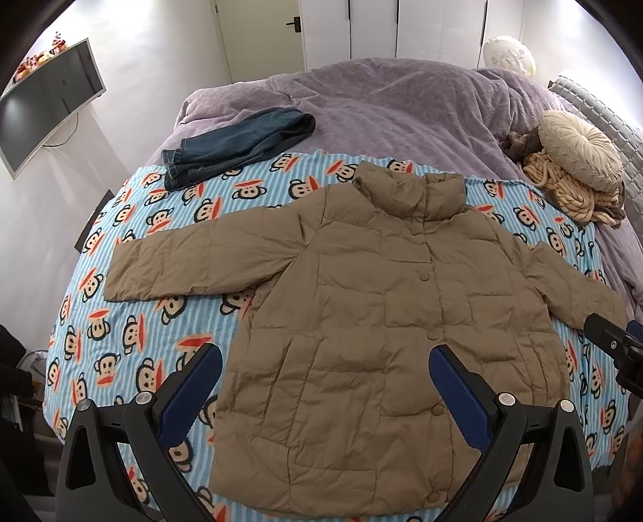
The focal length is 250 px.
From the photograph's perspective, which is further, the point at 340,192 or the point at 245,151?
the point at 245,151

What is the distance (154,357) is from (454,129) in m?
1.00

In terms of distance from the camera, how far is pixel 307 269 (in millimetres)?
370

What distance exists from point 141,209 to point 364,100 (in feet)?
2.79

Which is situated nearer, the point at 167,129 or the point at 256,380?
the point at 256,380

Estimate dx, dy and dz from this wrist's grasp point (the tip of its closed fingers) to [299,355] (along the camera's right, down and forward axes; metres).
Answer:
(-0.030, 0.070, 0.171)

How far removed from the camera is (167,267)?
15.29 inches

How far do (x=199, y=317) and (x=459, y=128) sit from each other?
2.950ft

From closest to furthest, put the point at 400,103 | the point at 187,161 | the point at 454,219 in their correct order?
1. the point at 454,219
2. the point at 187,161
3. the point at 400,103

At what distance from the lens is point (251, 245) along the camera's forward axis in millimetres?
389

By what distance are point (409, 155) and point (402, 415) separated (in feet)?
1.98

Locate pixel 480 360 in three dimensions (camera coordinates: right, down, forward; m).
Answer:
(0.217, 0.120, 0.276)

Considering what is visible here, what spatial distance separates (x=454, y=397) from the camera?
8.1 centimetres

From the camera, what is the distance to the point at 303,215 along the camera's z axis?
0.42 meters

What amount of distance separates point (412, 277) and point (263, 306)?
230 mm

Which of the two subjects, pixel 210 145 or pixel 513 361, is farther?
pixel 210 145

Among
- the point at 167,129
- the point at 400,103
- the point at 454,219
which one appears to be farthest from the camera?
the point at 167,129

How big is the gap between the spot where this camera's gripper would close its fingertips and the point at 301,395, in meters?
0.19

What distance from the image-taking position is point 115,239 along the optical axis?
43.7 centimetres

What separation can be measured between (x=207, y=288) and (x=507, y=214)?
2.184 feet

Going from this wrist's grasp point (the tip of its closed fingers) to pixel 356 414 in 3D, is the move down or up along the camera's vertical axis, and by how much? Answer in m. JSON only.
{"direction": "down", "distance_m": 0.133}

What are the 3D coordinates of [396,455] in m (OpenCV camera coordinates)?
(0.085, 0.212, 0.223)

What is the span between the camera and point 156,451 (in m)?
0.04

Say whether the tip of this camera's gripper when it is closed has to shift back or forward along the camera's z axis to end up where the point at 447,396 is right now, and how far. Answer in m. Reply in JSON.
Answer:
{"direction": "back", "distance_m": 0.042}

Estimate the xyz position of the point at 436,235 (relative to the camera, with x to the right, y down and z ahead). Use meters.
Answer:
(0.212, -0.071, 0.425)

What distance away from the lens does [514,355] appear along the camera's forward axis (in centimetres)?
27.4

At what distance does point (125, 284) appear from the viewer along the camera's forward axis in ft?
1.24
